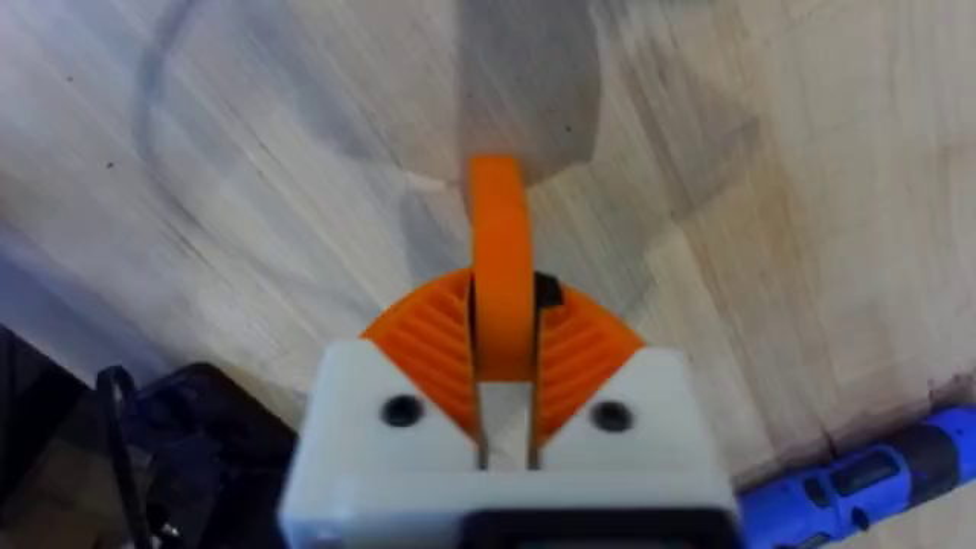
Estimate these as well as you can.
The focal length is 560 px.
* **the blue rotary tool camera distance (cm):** 33.0
